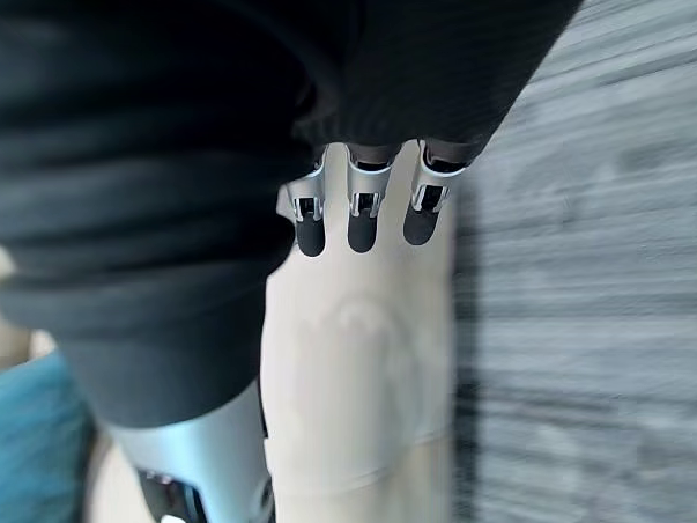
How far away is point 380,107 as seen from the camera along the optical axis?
7.4 centimetres

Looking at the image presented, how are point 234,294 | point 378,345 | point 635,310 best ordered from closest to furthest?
point 234,294
point 378,345
point 635,310

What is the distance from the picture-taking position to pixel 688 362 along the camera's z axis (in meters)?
0.43

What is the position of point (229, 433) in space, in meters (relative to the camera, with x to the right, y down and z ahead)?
(-0.023, 0.033, 0.065)

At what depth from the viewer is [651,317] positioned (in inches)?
17.73

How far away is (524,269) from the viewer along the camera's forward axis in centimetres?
52.4

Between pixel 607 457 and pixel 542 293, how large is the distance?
22.3 centimetres

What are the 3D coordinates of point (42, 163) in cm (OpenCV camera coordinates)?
(-3.6, -1.2, 4.0)

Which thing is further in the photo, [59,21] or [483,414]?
[483,414]

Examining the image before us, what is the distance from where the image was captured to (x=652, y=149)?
47.0cm

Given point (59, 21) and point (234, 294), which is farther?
point (234, 294)

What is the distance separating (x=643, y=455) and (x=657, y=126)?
0.42 m

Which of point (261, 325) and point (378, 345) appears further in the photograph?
point (378, 345)

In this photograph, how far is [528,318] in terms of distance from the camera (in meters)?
0.51

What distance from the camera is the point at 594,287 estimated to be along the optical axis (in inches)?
18.98

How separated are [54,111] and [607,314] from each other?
57.9 cm

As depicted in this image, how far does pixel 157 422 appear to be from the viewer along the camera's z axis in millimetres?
58

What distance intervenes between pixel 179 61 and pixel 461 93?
0.06m

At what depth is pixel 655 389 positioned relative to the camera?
0.44 metres

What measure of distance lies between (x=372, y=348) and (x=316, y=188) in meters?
0.24

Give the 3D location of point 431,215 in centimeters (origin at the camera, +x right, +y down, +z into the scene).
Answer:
(3.9, -2.1, 16.8)

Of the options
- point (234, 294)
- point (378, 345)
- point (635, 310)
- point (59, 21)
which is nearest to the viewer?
point (59, 21)

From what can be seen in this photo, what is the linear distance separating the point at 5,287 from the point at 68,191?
19 millimetres
